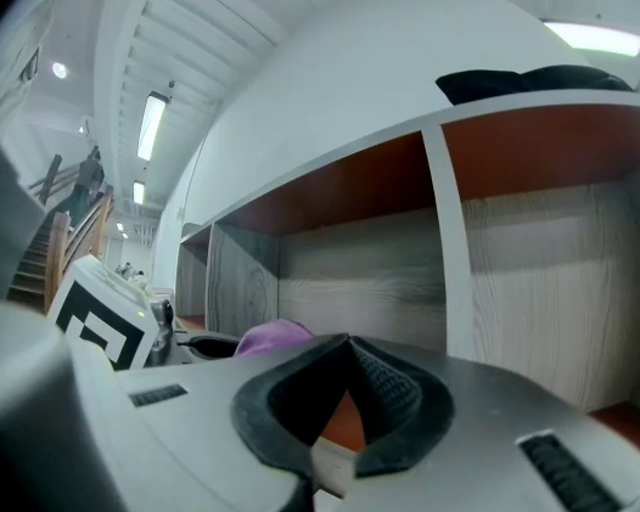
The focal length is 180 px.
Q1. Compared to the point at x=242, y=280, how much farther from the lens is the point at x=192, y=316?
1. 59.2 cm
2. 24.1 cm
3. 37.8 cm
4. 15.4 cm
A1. 4

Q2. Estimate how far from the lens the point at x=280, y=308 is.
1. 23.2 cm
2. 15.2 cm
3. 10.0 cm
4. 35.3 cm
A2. 4

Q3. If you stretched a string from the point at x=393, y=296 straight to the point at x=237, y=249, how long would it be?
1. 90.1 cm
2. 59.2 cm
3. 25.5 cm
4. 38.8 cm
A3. 3

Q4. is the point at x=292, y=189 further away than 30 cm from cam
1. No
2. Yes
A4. 1

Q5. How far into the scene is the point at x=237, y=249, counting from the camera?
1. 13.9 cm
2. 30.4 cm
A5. 2

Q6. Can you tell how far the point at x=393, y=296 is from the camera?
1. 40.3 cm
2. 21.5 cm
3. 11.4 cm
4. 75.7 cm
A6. 2

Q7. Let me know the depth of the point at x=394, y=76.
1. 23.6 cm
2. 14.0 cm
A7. 1

